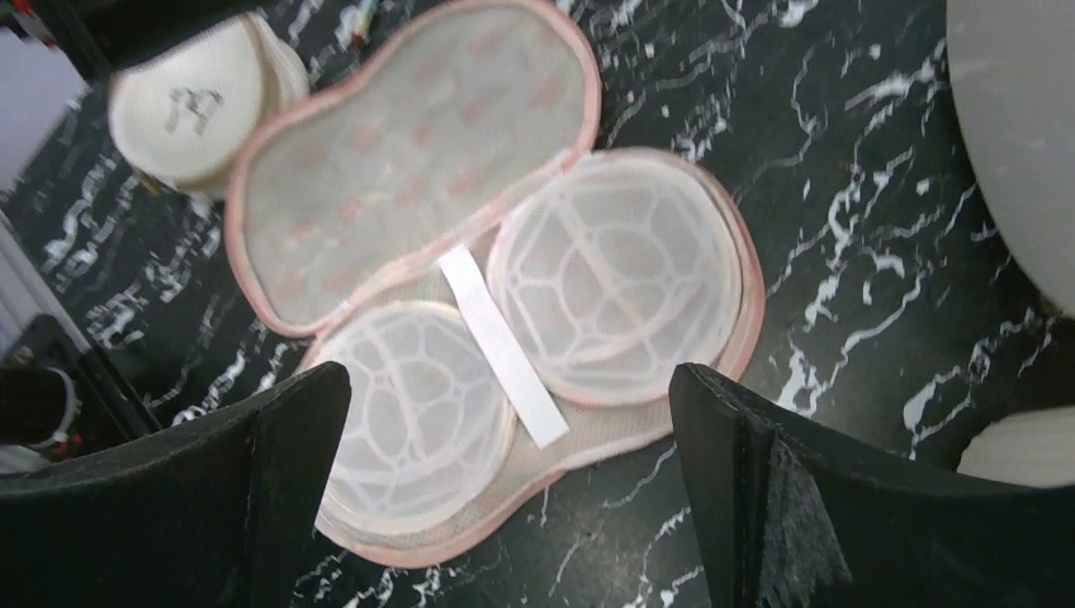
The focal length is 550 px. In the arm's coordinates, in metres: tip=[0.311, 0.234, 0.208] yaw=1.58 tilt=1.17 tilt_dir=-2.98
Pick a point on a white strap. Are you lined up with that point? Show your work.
White strap: pixel (524, 389)
Spot straight below the gripper: (617, 416)
Gap right in the picture ~ -0.054 m
Gap up in the picture ~ 0.017 m
Picture right, in the arm's axes = (cos(yaw), sin(yaw)) = (cos(1.58), sin(1.58)) = (-0.009, 1.000)
Picture up, in the arm's axes = (-sin(yaw), cos(yaw)) = (-1.000, -0.009)
Move = gap right * picture right + gap up * picture up = -0.054 * (-0.009, 1.000) + 0.017 * (-1.000, -0.009) = (-0.017, -0.054) m
Goal = tip + move = (0.311, 0.234) + (-0.017, -0.054) = (0.294, 0.180) m
Length of the move = sqrt((-0.017)**2 + (-0.054)**2) = 0.057 m
Lined up (within 0.02 m)? 0.057 >= 0.02, so no
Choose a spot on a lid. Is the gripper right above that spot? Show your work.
Lid: pixel (374, 176)
Spot straight below the gripper: (617, 416)
Gap right in the picture ~ -0.178 m
Gap up in the picture ~ 0.186 m
Picture right, in the arm's axes = (cos(yaw), sin(yaw)) = (cos(1.58), sin(1.58)) = (-0.009, 1.000)
Picture up, in the arm's axes = (-sin(yaw), cos(yaw)) = (-1.000, -0.009)
Move = gap right * picture right + gap up * picture up = -0.178 * (-0.009, 1.000) + 0.186 * (-1.000, -0.009) = (-0.184, -0.180) m
Goal = tip + move = (0.311, 0.234) + (-0.184, -0.180) = (0.127, 0.054) m
Length of the move = sqrt((-0.184)**2 + (-0.180)**2) = 0.257 m
Lined up (within 0.02 m)? 0.257 >= 0.02, so no
